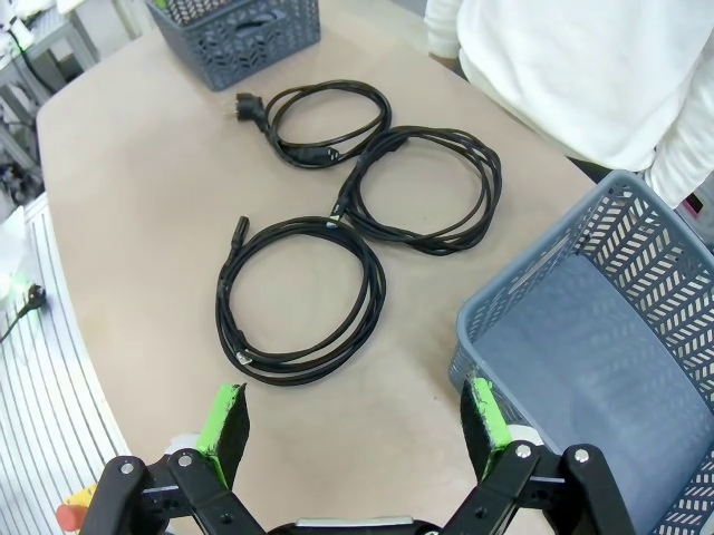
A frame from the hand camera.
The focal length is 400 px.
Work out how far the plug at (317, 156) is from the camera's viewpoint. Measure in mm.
Its depth is about 431 millimetres.

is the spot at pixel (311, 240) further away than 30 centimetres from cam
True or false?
true

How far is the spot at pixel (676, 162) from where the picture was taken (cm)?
It's roughly 38.1 centimetres from the lens.

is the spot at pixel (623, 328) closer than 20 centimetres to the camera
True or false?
false

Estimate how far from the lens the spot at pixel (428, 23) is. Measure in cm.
The camera is 58.0 centimetres from the spot at pixel (428, 23).

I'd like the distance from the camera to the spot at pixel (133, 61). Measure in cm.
I'd estimate 61.9 centimetres.

